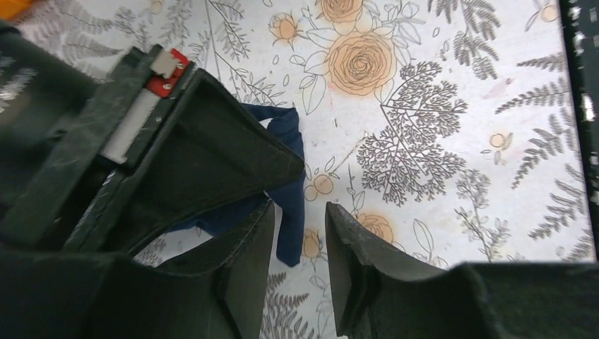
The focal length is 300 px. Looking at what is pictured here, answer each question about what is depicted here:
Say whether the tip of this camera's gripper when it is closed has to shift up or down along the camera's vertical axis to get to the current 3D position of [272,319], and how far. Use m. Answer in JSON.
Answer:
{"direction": "down", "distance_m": 0.078}

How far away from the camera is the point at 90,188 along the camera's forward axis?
0.106 meters

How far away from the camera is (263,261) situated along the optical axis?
12.8 cm

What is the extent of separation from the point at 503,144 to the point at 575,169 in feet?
0.123

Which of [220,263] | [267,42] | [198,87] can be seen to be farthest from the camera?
[267,42]

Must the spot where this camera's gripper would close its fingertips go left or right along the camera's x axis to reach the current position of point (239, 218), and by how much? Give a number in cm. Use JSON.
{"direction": "left", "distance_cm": 3.7}

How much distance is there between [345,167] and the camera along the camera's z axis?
18.8 centimetres

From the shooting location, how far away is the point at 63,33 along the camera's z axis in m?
0.235

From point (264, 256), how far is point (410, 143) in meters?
0.108

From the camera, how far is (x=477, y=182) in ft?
0.563

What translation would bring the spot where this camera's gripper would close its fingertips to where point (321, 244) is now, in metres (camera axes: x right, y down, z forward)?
(0.015, 0.027, 0.042)

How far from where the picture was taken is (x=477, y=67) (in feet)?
0.563

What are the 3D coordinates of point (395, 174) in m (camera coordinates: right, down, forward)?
(0.056, 0.001, 0.182)

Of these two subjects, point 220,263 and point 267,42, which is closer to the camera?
point 220,263

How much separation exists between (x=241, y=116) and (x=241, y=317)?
0.300 feet

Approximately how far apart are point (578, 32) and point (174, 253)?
0.906ft

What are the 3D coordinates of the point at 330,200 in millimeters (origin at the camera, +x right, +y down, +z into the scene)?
(19, 17, 190)

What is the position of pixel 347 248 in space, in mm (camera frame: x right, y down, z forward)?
(13, 22, 87)

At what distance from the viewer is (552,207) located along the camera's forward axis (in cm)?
16.4

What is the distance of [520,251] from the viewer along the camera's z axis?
0.548 feet

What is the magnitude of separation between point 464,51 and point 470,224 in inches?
3.91

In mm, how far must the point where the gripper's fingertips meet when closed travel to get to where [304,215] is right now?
42

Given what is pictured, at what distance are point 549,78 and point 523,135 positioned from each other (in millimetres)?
33

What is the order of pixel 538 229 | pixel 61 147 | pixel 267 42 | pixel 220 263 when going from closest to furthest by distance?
pixel 220 263
pixel 61 147
pixel 538 229
pixel 267 42

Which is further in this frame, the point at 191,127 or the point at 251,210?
the point at 251,210

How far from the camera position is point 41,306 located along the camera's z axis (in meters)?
0.030

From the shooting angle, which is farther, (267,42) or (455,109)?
(267,42)
